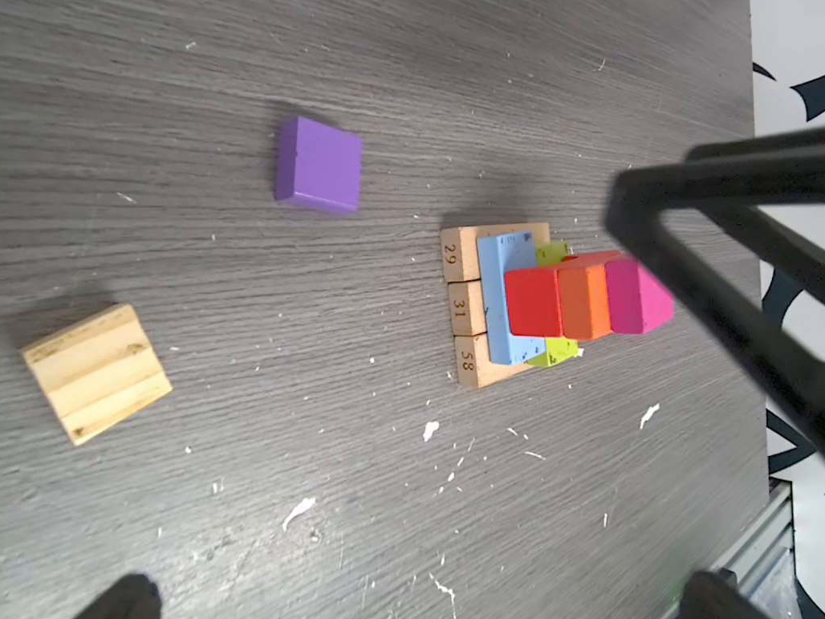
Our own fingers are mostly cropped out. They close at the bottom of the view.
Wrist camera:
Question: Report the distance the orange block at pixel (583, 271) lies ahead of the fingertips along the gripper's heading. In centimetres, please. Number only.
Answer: 14.7

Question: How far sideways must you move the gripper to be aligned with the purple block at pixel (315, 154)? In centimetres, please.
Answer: left 3.5

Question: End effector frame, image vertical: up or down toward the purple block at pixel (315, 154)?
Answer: up

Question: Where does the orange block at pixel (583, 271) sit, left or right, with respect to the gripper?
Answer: right

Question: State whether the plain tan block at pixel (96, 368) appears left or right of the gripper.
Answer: left

